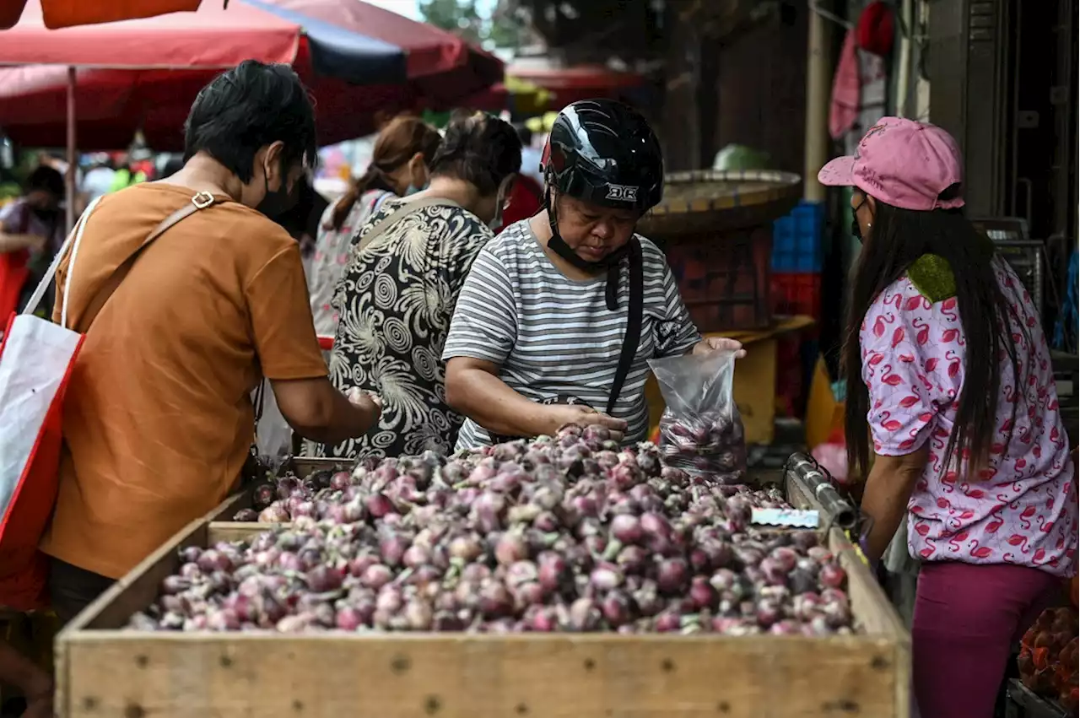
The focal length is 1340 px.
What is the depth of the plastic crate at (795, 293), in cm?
818.8
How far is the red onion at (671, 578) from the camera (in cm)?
226.0
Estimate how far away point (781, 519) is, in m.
2.73
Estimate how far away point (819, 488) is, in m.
2.86
